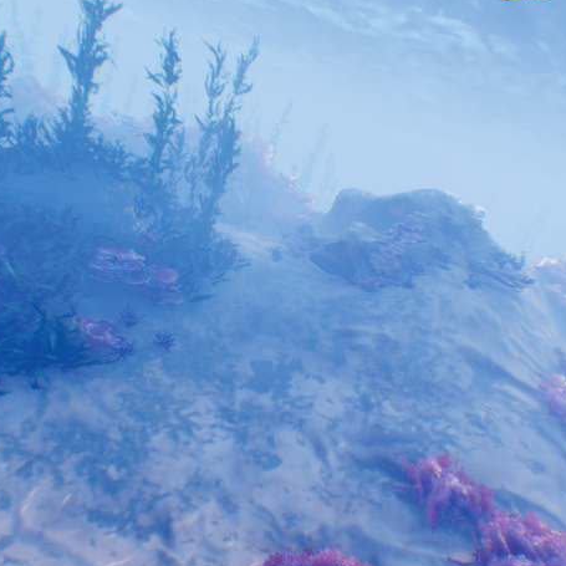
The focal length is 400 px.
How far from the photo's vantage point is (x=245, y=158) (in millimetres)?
23175

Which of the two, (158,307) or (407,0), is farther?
(407,0)

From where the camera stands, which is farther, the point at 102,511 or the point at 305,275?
the point at 305,275

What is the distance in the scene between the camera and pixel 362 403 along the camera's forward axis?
9.24 meters

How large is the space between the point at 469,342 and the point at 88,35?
42.9 ft

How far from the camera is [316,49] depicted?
3229 centimetres

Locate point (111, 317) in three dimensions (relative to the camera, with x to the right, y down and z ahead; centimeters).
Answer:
(-413, 82, 960)

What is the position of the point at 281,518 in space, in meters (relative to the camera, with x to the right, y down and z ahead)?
(-0.02, 3.97, 6.85)

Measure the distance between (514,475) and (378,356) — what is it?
3690mm

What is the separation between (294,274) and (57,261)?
758 cm

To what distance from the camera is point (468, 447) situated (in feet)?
27.6

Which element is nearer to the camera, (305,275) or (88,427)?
(88,427)

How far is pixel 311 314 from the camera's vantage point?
38.3 feet

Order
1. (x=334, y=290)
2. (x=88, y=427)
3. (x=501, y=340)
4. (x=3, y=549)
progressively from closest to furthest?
(x=3, y=549), (x=88, y=427), (x=501, y=340), (x=334, y=290)

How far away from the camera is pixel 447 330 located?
1100 cm

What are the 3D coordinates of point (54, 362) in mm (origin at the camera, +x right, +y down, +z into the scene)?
(-4308, 1487, 7535)

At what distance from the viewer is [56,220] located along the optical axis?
9.61 meters

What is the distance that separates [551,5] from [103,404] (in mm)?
20557

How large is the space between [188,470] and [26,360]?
361cm

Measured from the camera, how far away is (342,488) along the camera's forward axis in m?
7.46

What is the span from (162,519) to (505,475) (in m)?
6.54

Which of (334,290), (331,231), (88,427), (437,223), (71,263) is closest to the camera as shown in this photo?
(88,427)

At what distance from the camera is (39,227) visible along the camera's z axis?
9.63 m
